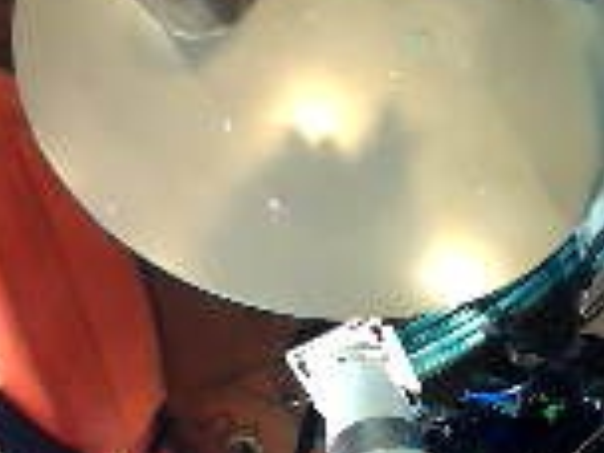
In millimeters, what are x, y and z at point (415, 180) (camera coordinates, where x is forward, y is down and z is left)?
(278, -42, -108)

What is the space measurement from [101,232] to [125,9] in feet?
2.499

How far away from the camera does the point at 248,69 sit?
25.7 cm

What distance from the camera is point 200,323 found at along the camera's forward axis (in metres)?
1.010

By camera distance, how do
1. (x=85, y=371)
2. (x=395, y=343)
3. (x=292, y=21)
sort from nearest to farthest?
(x=292, y=21)
(x=395, y=343)
(x=85, y=371)

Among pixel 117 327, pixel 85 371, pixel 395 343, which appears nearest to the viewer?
pixel 395 343

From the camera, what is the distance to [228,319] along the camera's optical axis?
3.311 ft

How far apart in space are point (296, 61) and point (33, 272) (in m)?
0.731

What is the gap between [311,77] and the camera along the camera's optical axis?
26.1 cm

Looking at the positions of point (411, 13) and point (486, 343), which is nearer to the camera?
point (411, 13)

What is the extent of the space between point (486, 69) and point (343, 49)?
6.01 inches

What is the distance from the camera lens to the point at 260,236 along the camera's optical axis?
28.2 centimetres

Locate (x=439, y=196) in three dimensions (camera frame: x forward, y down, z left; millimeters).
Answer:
(280, -28, -133)

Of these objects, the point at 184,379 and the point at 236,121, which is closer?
the point at 236,121

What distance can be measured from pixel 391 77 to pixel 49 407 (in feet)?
2.976

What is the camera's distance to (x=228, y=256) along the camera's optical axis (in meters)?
0.284

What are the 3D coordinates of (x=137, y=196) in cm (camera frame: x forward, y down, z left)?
(27.2, -3.0, 16.8)

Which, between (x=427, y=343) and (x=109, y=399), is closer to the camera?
(x=427, y=343)

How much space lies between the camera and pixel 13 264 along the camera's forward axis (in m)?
0.475

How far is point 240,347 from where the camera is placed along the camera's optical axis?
102.8 cm

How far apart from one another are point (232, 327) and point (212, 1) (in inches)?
39.44

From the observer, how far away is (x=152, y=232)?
27.9cm

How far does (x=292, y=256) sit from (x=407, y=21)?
26.0cm
